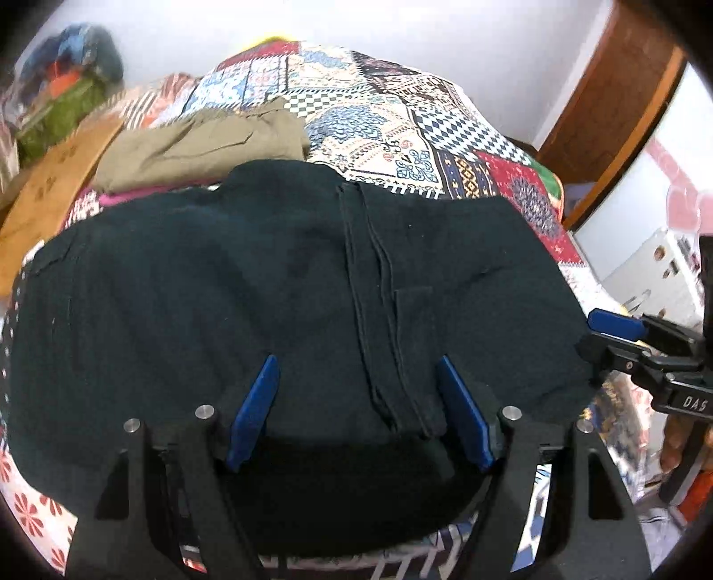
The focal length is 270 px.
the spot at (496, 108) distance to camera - 1.487 m
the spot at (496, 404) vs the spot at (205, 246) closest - the spot at (496, 404)
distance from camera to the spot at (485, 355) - 0.135 m
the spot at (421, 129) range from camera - 0.329 m
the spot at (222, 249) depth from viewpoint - 0.137 m
